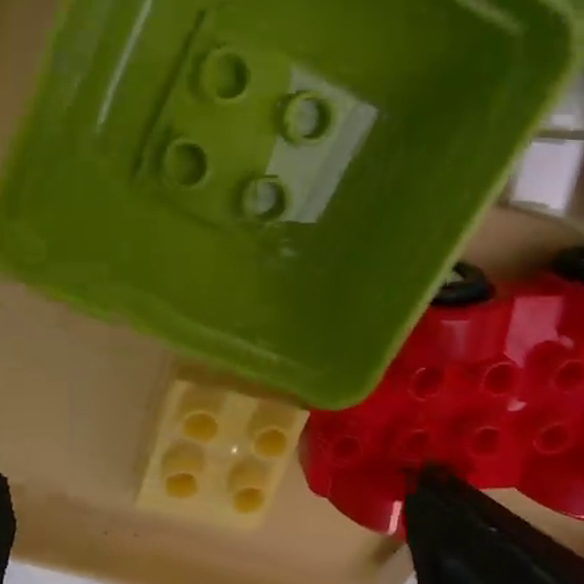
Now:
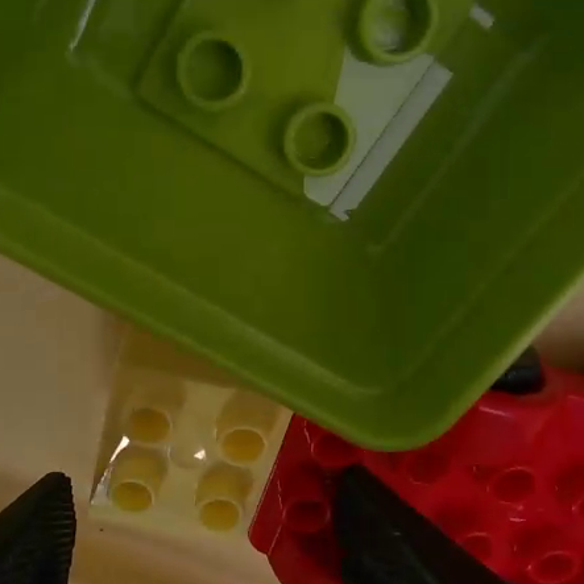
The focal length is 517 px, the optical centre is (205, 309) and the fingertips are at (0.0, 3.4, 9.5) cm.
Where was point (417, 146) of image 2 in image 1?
[337, 199]
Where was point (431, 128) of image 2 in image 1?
[345, 185]
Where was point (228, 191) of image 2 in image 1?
[208, 246]
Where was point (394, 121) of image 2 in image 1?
[319, 184]
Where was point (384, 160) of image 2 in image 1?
[315, 210]
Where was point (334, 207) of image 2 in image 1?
[285, 247]
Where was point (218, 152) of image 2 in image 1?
[199, 220]
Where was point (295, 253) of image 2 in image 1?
[262, 284]
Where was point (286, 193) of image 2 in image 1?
[250, 242]
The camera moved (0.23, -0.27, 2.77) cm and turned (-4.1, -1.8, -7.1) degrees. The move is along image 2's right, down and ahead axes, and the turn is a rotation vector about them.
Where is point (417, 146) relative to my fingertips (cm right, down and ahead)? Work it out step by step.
In image 1: (337, 199)
Lens distortion: small
Corrected for the turn = (337, 199) rotated by (4.1, 1.8, 7.1) degrees = (372, 177)
Disparity in x = 372 - 417 = -45 px
Pixels from centre = 372 - 205 = 167 px
Depth = (focal length * move right - pixels from centre * move ahead) / disparity = (517 * 0.23 - 167 * 2.77) / (-45) = (118.91 - 462.59) / (-45) = -343.68 / (-45) = 7.6 cm
Right of the camera = (x - centre x) * depth / focal length = (417 - 205) * 7.6 / 517 = 3.1 cm
Down from the camera = (y - centre y) * depth / focal length = (146 - 309) * 7.6 / 517 = -2.4 cm
Offset = (right, down, depth) - fingertips = (3.1, -2.4, 7.6) - (0.0, 3.4, 9.5) = (3.1, -5.8, -1.9) cm
Would the fingertips close on that exact spot? no
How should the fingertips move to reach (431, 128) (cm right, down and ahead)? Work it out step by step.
In image 1: (345, 185)
Lens distortion: small
Corrected for the turn = (345, 185) rotated by (4.1, 1.8, 7.1) degrees = (382, 164)
Disparity in x = 382 - 431 = -49 px
Pixels from centre = 382 - 205 = 177 px
Depth = (focal length * move right - pixels from centre * move ahead) / disparity = (517 * 0.23 - 177 * 2.77) / (-49) = (118.91 - 490.29) / (-49) = -371.38 / (-49) = 7.6 cm
Right of the camera = (x - centre x) * depth / focal length = (431 - 205) * 7.6 / 517 = 3.3 cm
Down from the camera = (y - centre y) * depth / focal length = (128 - 309) * 7.6 / 517 = -2.7 cm
Offset = (right, down, depth) - fingertips = (3.3, -2.7, 7.6) - (0.0, 3.4, 9.5) = (3.3, -6.1, -1.9) cm
Would the fingertips close on that exact spot? no
